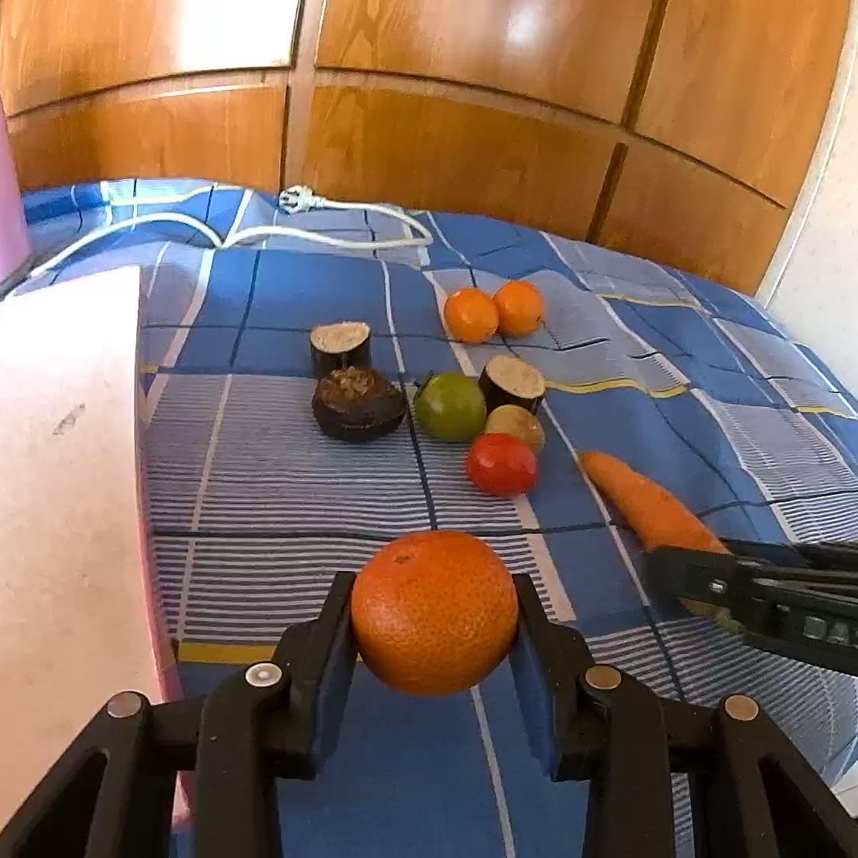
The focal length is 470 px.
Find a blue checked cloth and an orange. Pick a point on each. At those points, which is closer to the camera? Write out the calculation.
Blue checked cloth: at (703, 355), depth: about 36.5 cm
Orange: at (435, 611), depth: about 9.1 cm
Comparison: 9.1 < 36.5
Closer: orange
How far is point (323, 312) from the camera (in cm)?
29.2
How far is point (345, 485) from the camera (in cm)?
19.3
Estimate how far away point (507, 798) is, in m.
0.113
